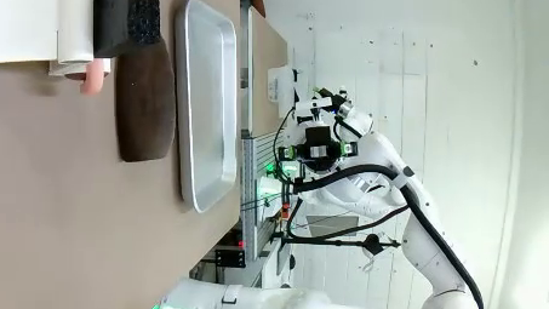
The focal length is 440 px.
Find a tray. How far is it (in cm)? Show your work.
Location: (205, 41)
Endpoints: (206, 4), (206, 210)
Apparent size = 210 − 4 = 206 px
True size ≈ 36.8 cm
Depth = focal length × true size ÷ apparent size = 440 × 36.8 ÷ 206 = 78.6 cm
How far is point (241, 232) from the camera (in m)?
2.20
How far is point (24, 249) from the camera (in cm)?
36.7
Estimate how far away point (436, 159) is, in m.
3.29
